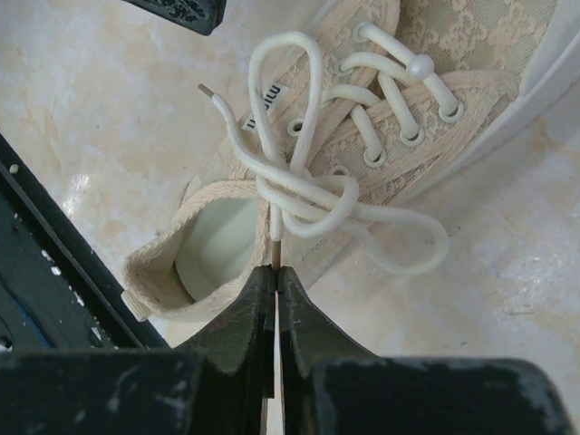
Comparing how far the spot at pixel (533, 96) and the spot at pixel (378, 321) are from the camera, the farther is the spot at pixel (378, 321).
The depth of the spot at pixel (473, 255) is 19.4 centimetres.
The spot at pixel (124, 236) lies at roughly 28.8 centimetres from the camera.
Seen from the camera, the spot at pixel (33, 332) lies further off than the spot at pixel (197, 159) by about 8.0 centimetres.
